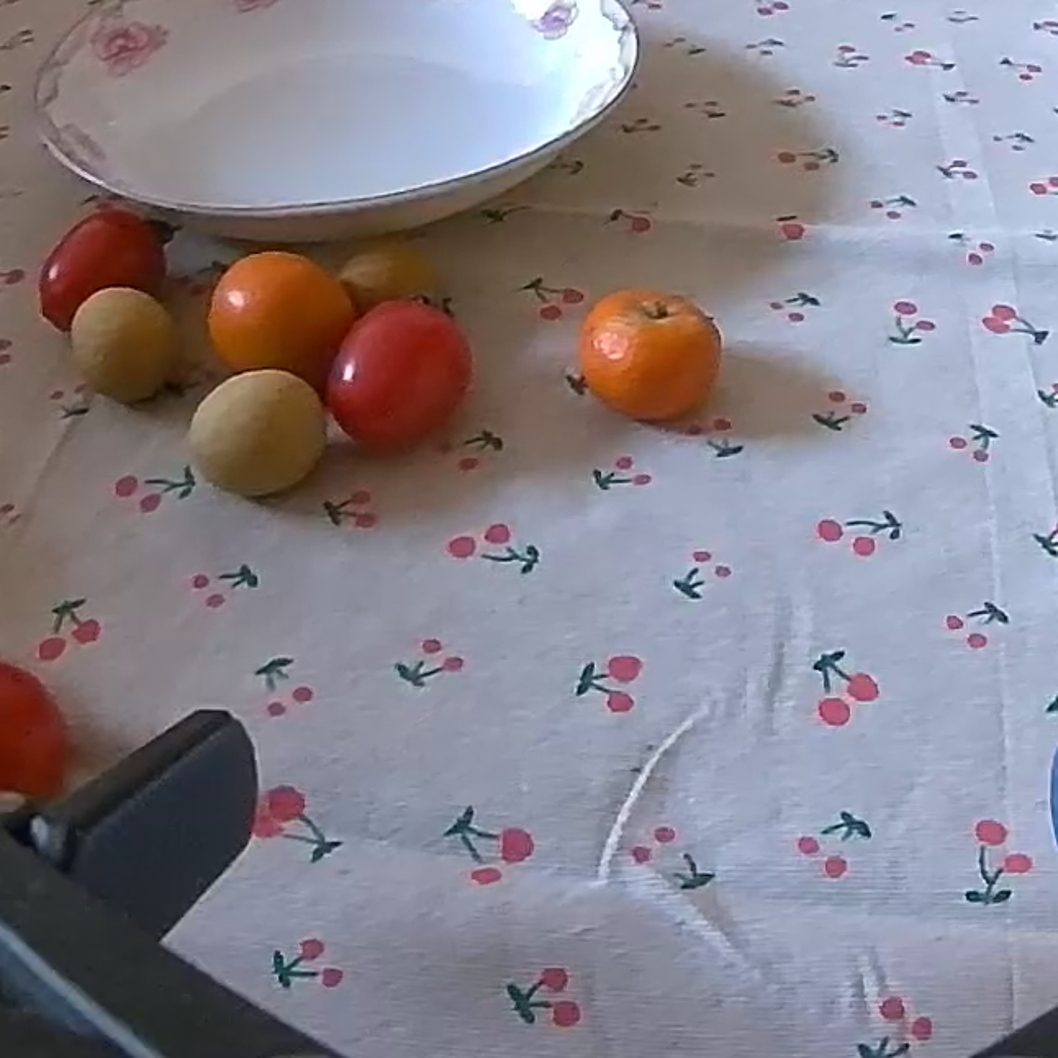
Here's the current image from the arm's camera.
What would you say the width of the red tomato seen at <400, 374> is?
about 3 cm
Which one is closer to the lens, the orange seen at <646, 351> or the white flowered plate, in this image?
the orange
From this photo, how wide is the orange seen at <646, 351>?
about 3 cm
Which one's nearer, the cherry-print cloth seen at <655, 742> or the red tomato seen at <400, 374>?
the cherry-print cloth
